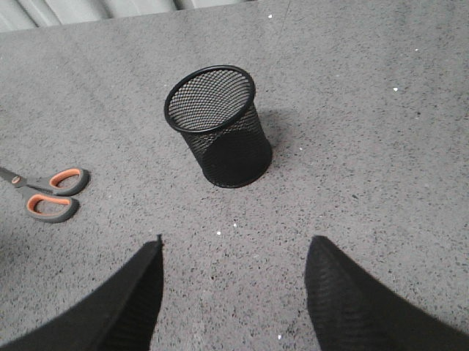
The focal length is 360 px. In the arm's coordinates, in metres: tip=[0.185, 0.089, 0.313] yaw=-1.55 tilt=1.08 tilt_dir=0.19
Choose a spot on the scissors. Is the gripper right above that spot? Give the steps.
Scissors: pixel (51, 193)
Going straight down, the gripper lands: below the picture
Error right in the picture ≈ -0.298 m
Error up in the picture ≈ 0.224 m
Picture right, in the arm's axes = (cos(yaw), sin(yaw)) = (cos(-1.55), sin(-1.55)) = (0.021, -1.000)
Picture up, in the arm's axes = (-sin(yaw), cos(yaw)) = (1.000, 0.021)
Move = error right × picture right + error up × picture up = -0.298 × (0.021, -1.000) + 0.224 × (1.000, 0.021) = (0.218, 0.303) m
Target = tip + move = (0.185, 0.089) + (0.218, 0.303) = (0.403, 0.392) m
Length of the move = √(0.218² + 0.303²) = 0.373 m
Lined up (within 0.02 m)? 0.373 ≥ 0.02, so no
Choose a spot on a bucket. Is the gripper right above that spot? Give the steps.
Bucket: pixel (220, 128)
Going straight down, the gripper lands: below the picture
Error right in the picture ≈ -0.041 m
Error up in the picture ≈ 0.170 m
Picture right, in the arm's axes = (cos(yaw), sin(yaw)) = (cos(-1.55), sin(-1.55)) = (0.021, -1.000)
Picture up, in the arm's axes = (-sin(yaw), cos(yaw)) = (1.000, 0.021)
Move = error right × picture right + error up × picture up = -0.041 × (0.021, -1.000) + 0.170 × (1.000, 0.021) = (0.169, 0.045) m
Target = tip + move = (0.185, 0.089) + (0.169, 0.045) = (0.354, 0.134) m
Length of the move = √(0.169² + 0.045²) = 0.175 m
Lined up (within 0.02 m)? 0.175 ≥ 0.02, so no
